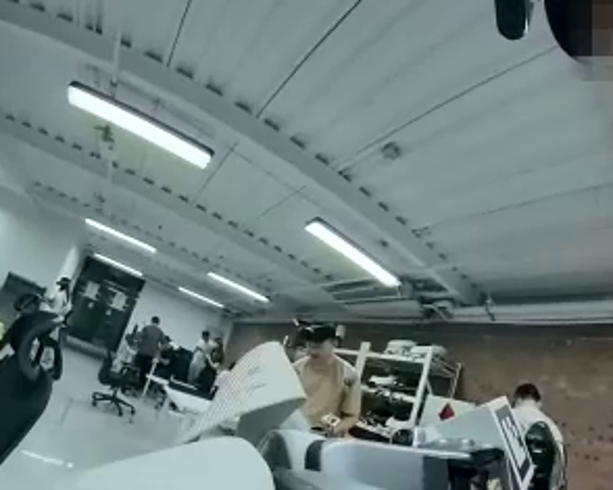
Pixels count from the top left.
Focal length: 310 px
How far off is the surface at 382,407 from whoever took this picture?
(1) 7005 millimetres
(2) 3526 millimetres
2
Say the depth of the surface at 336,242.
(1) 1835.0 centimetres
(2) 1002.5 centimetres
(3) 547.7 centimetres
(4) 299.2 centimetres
4
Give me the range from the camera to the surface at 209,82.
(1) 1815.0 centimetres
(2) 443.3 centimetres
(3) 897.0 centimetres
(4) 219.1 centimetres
4
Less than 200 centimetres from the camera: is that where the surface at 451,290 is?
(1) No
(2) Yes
1
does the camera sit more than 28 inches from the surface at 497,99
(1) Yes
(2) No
1
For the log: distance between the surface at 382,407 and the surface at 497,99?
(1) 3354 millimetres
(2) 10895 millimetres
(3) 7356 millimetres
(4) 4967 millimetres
1
